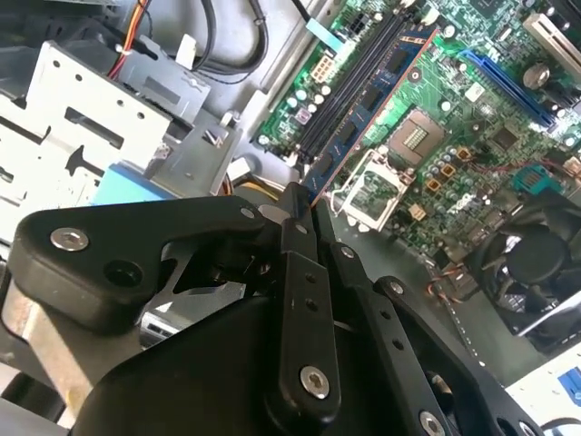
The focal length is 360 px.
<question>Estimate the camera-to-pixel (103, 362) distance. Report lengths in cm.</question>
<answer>6.2 centimeters.</answer>
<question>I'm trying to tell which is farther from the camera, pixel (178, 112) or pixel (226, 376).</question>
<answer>That would be pixel (178, 112).</answer>
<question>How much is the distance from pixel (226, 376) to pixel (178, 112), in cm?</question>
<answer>Straight line: 24.4 centimeters.</answer>
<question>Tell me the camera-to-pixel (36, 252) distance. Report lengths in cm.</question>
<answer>About 6.3 centimeters.</answer>
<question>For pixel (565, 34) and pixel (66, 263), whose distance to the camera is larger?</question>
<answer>That's pixel (565, 34).</answer>
